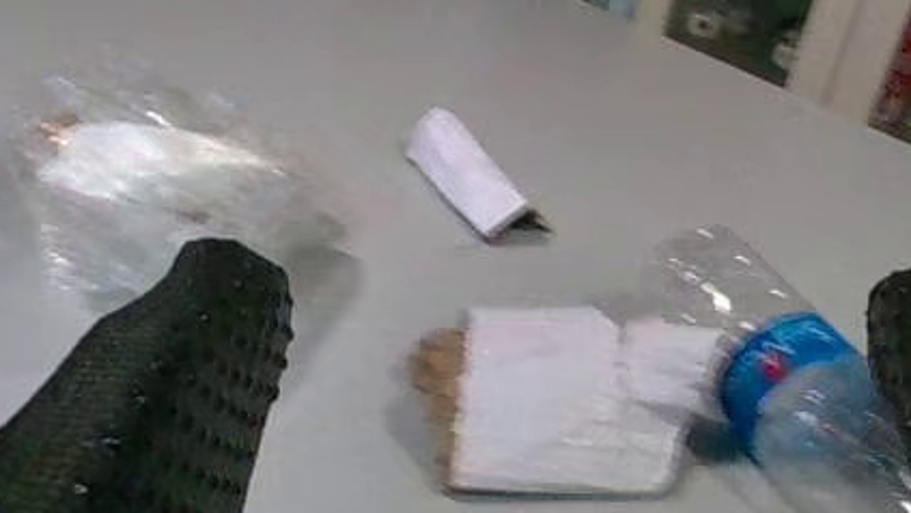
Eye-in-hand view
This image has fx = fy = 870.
Tell me if the small white rolled scrap is wider than 1.7 cm. (Y/N)
Answer: Y.
Length of the straight line joining the small white rolled scrap and the blue label? Measure in centimetres. Answer in a sentence.
Answer: The distance from the small white rolled scrap to the blue label is 21.1 cm.
Which is the far one, the small white rolled scrap or the blue label? Answer in a sentence.
Answer: Of the two, the small white rolled scrap and the blue label, the farther is the small white rolled scrap.
